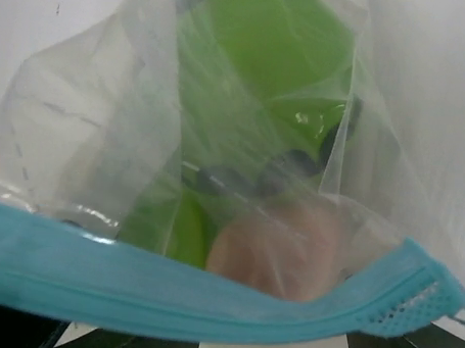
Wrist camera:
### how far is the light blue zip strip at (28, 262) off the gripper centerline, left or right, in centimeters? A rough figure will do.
Approximately 5 centimeters left.

